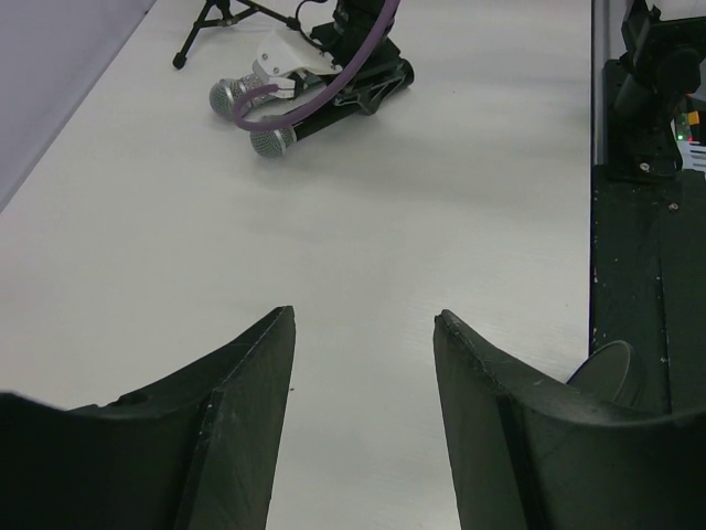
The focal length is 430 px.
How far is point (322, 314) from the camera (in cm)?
43.8
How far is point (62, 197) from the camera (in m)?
0.54
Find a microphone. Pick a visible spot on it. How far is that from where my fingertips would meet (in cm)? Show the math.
Where the fingertips would meet: at (361, 321), depth ≈ 14.9 cm
Microphone: at (270, 144), depth ≈ 51.4 cm
Ahead = object depth − fingertip depth = 51.4 − 14.9 = 36.5 cm
Right of the fingertips ≈ -10.6 cm
Down from the fingertips ≈ -16.4 cm
Distance = √(ahead² + right² + down²) = √(36.5² + (-10.6)² + (-16.4)²) = 41.4 cm
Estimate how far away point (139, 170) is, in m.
0.55
